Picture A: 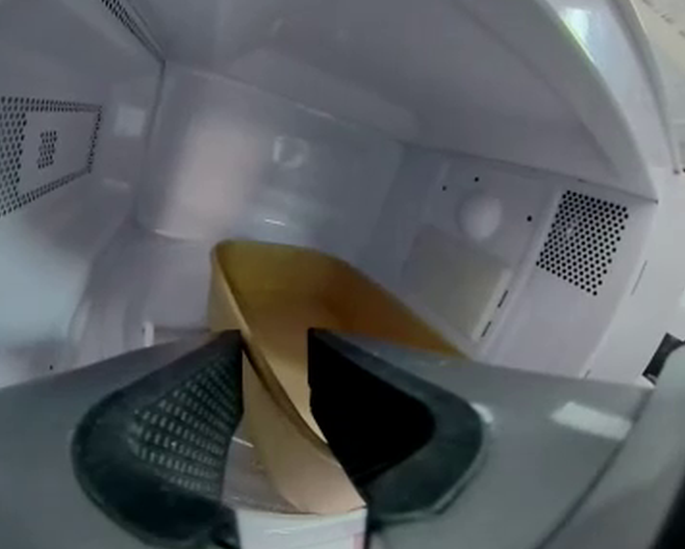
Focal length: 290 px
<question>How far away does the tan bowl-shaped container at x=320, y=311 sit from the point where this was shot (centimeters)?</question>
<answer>21.5 cm</answer>
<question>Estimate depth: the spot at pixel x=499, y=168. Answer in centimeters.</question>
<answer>21.9 cm</answer>
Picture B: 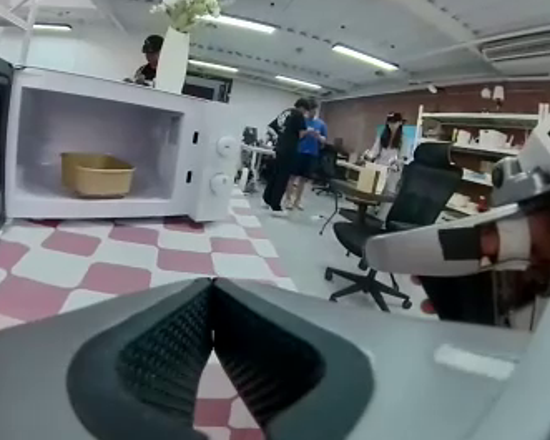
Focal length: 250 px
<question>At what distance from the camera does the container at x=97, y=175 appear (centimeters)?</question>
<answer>33.4 cm</answer>
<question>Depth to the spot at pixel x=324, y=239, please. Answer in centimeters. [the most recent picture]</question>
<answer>278.0 cm</answer>
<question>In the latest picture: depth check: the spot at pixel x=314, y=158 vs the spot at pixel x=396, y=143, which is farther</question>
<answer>the spot at pixel x=314, y=158</answer>
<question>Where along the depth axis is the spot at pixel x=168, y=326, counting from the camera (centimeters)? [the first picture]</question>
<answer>16.2 cm</answer>
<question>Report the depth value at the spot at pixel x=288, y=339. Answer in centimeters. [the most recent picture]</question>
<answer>7.4 cm</answer>
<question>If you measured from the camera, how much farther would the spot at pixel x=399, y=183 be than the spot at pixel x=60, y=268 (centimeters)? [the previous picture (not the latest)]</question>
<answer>20.0 cm</answer>
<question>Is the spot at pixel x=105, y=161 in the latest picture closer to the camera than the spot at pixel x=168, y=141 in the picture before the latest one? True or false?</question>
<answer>false</answer>
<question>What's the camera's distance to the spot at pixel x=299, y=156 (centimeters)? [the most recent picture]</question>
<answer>330.4 cm</answer>
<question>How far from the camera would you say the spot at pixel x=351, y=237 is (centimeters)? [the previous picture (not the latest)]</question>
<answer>36.7 cm</answer>
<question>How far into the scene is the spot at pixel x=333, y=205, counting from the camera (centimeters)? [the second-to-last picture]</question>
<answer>33.6 cm</answer>
